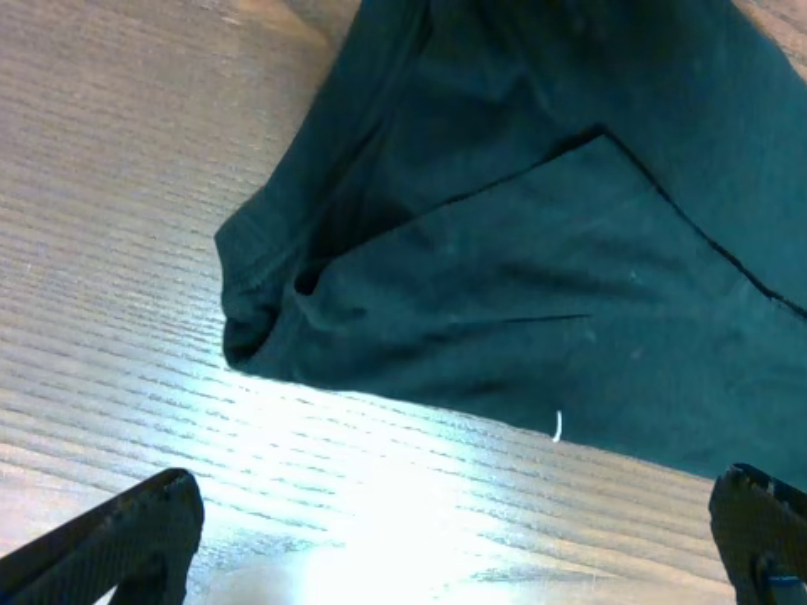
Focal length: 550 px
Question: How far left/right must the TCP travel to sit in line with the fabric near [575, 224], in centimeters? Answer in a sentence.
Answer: Lining my fingers up with the fabric near [575, 224] takes a sideways move of 4.5 cm right.

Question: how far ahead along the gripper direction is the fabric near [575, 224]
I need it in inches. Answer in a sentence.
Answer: Along the tool axis, the fabric near [575, 224] sits beyond the tool tip by 5.0 in.

